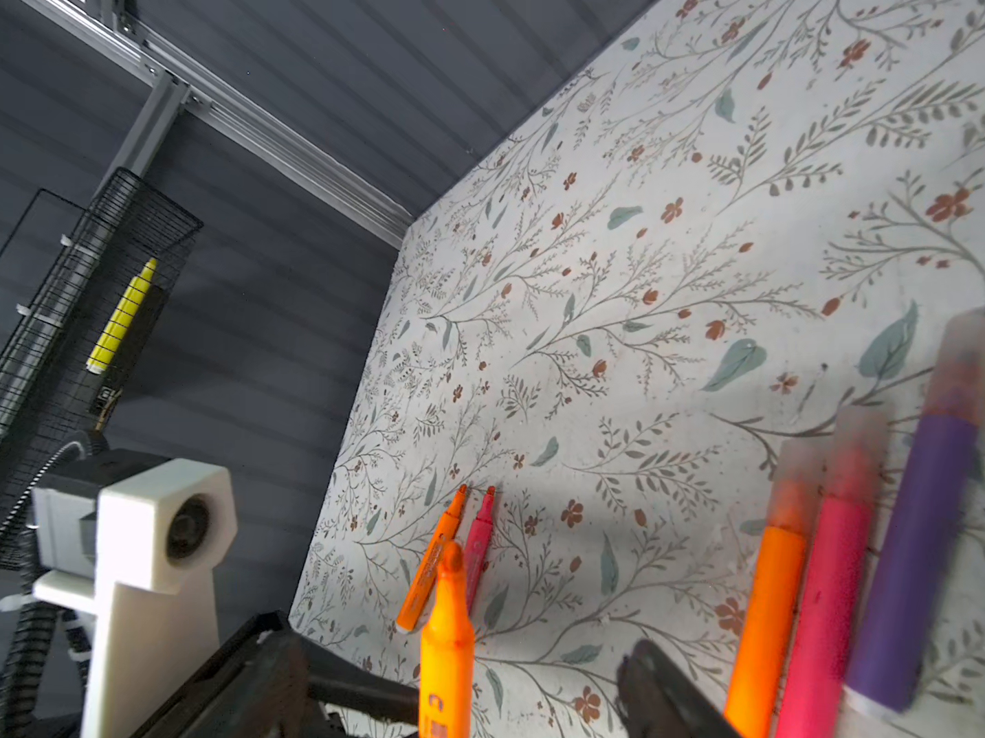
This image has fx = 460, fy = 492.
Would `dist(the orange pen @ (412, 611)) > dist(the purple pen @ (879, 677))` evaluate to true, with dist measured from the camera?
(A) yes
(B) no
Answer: A
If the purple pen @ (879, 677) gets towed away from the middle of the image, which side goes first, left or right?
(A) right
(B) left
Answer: A
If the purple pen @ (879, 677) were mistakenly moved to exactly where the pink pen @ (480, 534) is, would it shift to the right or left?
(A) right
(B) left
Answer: B
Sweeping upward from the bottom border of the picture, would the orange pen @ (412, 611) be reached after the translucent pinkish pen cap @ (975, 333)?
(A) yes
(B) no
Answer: B
